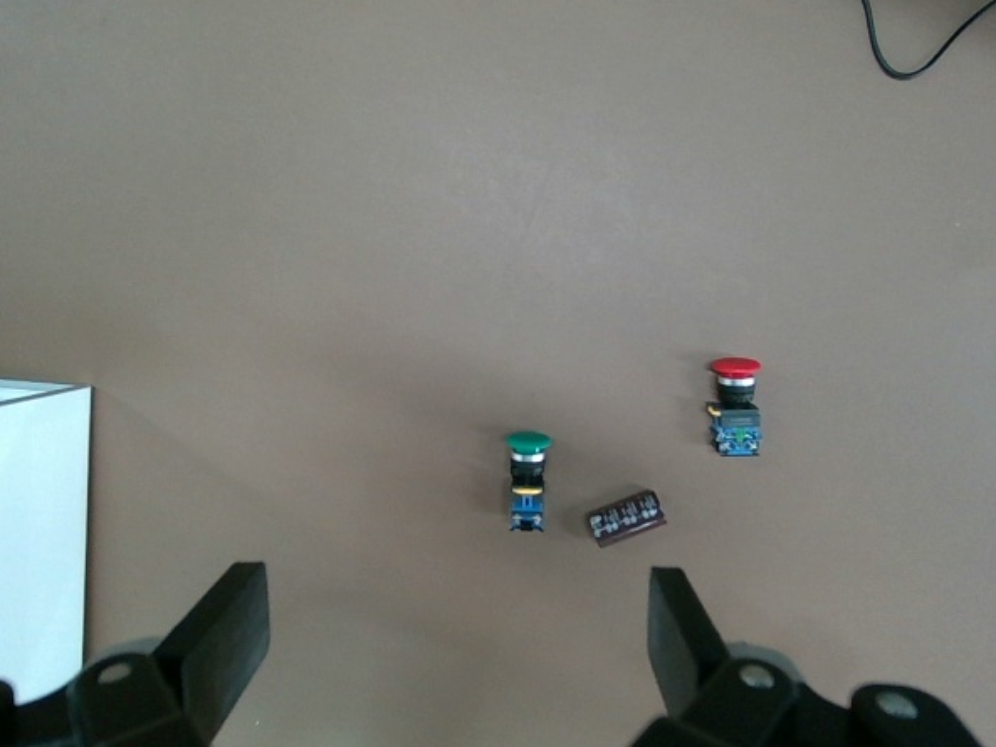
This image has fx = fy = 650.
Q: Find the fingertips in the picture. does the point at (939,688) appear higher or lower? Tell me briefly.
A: The point at (939,688) is lower in the picture.
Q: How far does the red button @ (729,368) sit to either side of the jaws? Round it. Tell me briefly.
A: 20 centimeters to the right or so.
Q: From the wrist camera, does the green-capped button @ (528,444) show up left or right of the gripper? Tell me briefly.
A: right
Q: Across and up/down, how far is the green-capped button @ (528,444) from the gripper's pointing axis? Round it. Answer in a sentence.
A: Go 3 centimeters to the right and 6 centimeters down.
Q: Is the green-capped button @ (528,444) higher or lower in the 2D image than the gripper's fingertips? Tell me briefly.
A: The green-capped button @ (528,444) is higher in the 2D image.
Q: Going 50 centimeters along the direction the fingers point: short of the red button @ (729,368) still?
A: nope
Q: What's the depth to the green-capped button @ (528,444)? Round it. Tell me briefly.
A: About 54 centimeters.
